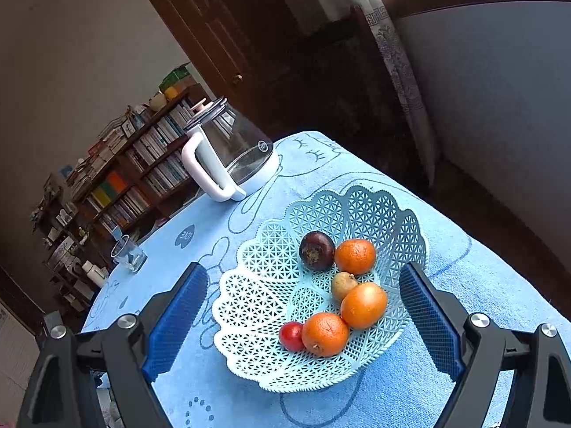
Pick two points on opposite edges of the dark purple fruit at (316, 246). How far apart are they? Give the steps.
Real span ≈ 4.4 cm
Endpoints: (316, 230), (316, 272)
Span in the image = 272 − 230 = 42 px
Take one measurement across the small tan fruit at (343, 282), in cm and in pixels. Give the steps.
Real span ≈ 2.6 cm
Endpoints: (332, 296), (351, 274)
Span in the image = √((351 − 332)² + (296 − 274)²) = 29 px
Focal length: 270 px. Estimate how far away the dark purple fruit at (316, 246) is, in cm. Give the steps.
Depth = focal length × real span / span in the image = 270 × 4.4 / 42 = 28.3 cm
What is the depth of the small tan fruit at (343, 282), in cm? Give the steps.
Depth = focal length × real span / span in the image = 270 × 2.6 / 29 = 24.2 cm
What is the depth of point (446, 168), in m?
1.17
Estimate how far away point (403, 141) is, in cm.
116.1
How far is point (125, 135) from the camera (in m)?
1.67
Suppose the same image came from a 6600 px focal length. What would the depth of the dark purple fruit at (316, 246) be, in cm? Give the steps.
Depth = focal length × real span / span in the image = 6600 × 4.4 / 42 = 691.4 cm
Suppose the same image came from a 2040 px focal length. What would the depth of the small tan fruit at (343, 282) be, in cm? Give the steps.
Depth = focal length × real span / span in the image = 2040 × 2.6 / 29 = 182.9 cm
